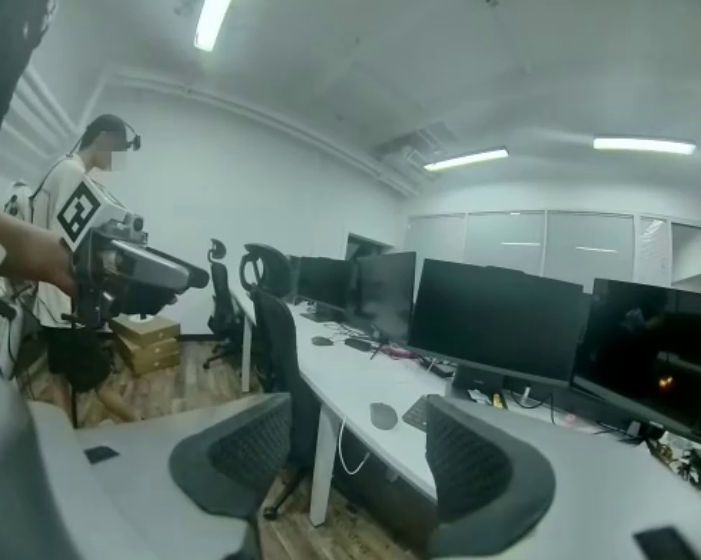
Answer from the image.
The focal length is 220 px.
Operator: Is the point at column 386, row 262 farther from the camera than the point at column 412, row 472, or is it the other way around? Return JSON.
Robot: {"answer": "point at column 386, row 262"}
Operator: Depth difference? the point at column 309, row 166 vs. the point at column 208, row 189. Use feet. Return JSON.
Robot: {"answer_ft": 2.6}
Operator: Compare the depth of the point at column 273, row 230 and the point at column 550, row 350; which is closer to the camera? Return JSON.
Robot: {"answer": "point at column 550, row 350"}
Operator: What's the depth to the point at column 485, row 232? Use feet. Return JSON.
Robot: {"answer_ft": 9.8}
Operator: How far off is the point at column 550, row 350 from the point at column 208, row 189? Use feet. Return JSON.
Robot: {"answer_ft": 10.6}
